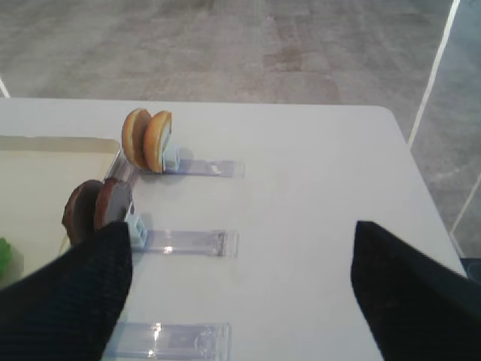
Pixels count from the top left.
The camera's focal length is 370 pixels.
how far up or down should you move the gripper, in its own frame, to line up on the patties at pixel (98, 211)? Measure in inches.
down 5.0 in

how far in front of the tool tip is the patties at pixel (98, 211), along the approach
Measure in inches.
10.1 in

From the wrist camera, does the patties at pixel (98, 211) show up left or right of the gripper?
left

